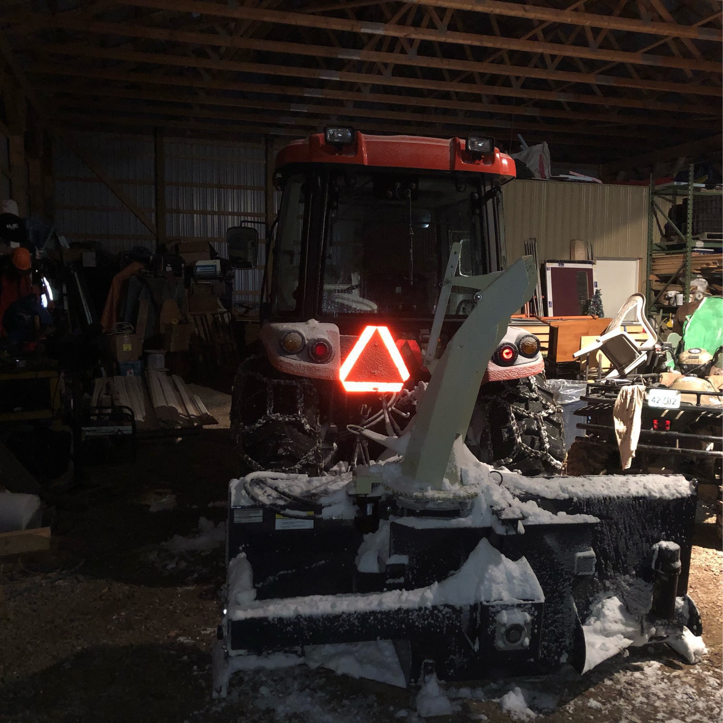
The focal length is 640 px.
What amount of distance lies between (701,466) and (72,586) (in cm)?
383

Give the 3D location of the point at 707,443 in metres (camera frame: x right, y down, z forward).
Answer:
(2.13, 0.50, 3.96)

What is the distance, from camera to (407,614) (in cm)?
211

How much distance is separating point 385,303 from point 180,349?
25.2 feet

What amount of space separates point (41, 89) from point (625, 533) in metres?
11.5

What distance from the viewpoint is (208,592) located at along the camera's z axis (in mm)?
3318

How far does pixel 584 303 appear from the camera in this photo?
37.3 feet

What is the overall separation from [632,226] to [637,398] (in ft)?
33.5

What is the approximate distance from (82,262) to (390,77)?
20.5ft

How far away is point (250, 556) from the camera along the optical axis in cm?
238

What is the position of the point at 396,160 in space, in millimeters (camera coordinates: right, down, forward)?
(187, -1082, 3463)

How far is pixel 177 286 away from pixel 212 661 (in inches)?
383

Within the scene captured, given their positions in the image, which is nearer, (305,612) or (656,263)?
(305,612)

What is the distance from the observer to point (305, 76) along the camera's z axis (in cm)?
1017

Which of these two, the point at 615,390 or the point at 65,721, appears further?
the point at 615,390

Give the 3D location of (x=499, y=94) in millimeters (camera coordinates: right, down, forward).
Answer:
(2307, -4480, 10797)

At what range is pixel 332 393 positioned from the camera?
3467 millimetres

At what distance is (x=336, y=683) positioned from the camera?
2484mm

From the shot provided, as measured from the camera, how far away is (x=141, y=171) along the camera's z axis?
1385 centimetres

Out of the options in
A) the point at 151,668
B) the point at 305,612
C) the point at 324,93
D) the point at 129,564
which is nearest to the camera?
the point at 305,612

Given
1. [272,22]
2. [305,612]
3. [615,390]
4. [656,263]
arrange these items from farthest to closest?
[656,263] → [272,22] → [615,390] → [305,612]

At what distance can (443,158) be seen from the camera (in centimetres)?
354

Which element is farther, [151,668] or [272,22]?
[272,22]
